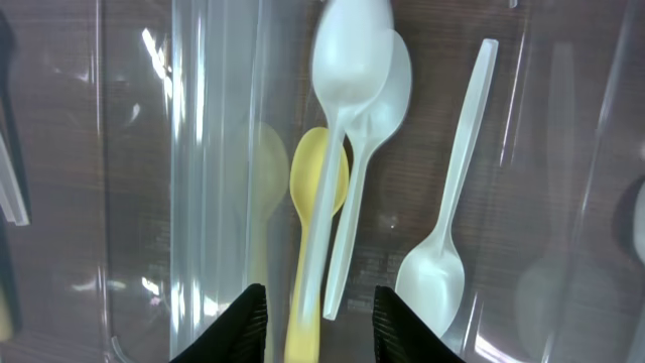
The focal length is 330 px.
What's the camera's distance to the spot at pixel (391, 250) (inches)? About 7.6 in.
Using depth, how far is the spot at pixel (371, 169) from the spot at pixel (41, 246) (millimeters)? 240 mm or so.
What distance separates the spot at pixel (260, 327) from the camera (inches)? The camera is 3.4 in from the spot at pixel (260, 327).
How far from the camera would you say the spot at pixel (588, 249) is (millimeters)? Roughly 177 mm from the viewpoint.
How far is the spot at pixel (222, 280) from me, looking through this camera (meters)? Roughly 0.213 m from the viewpoint.
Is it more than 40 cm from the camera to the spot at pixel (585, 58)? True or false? false
